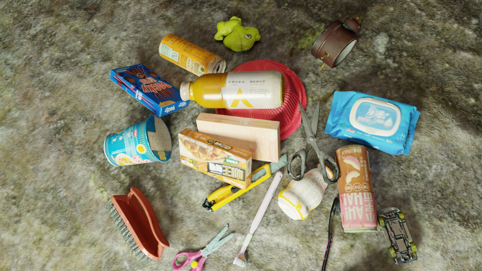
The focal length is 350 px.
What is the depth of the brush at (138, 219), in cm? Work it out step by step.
Edges: (120, 194), (158, 259)
Physical size across the line of sight ≈ 14.3 cm
Size in pixels = sqrt((158 - 120)^2 + (259 - 194)^2) = 75 px
Distance = focal length * physical size / size in pixels = 350 * 14.3 / 75 = 66.7 cm
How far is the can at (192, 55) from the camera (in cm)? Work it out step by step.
Edges: (160, 41), (224, 72)
Physical size across the line of sight ≈ 15.4 cm
Size in pixels = sqrt((224 - 160)^2 + (72 - 41)^2) = 71 px
Distance = focal length * physical size / size in pixels = 350 * 15.4 / 71 = 75.9 cm
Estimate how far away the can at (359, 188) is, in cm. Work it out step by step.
Edges: (349, 145), (360, 232)
Physical size across the line of sight ≈ 15.4 cm
Size in pixels = sqrt((360 - 349)^2 + (232 - 145)^2) = 88 px
Distance = focal length * physical size / size in pixels = 350 * 15.4 / 88 = 61.2 cm
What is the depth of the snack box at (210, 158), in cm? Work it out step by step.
Edges: (178, 144), (251, 172)
Physical size across the line of sight ≈ 14.7 cm
Size in pixels = sqrt((251 - 178)^2 + (172 - 144)^2) = 78 px
Distance = focal length * physical size / size in pixels = 350 * 14.7 / 78 = 66.0 cm
